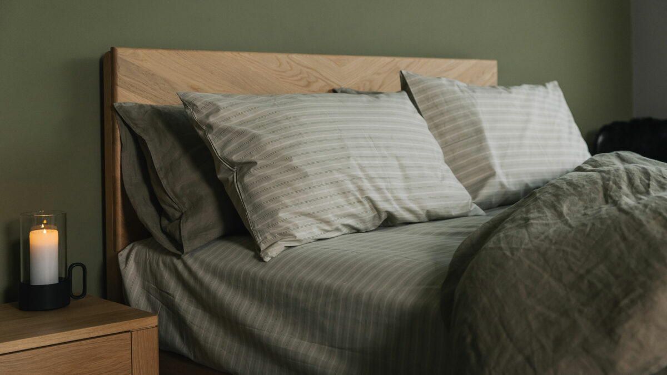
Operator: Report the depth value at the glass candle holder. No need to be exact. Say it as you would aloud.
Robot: Two hundred eleven centimetres
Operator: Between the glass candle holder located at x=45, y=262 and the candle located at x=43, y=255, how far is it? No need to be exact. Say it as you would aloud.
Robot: Two centimetres
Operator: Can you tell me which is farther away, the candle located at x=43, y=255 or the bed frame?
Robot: The bed frame
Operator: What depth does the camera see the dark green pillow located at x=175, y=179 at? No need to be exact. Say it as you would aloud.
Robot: Two hundred twenty-five centimetres
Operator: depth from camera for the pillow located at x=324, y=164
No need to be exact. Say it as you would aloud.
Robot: Two hundred fifteen centimetres
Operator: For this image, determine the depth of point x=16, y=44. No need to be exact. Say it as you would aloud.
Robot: Two hundred thirty centimetres
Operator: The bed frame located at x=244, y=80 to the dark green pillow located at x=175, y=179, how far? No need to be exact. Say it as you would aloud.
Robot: Forty-seven centimetres
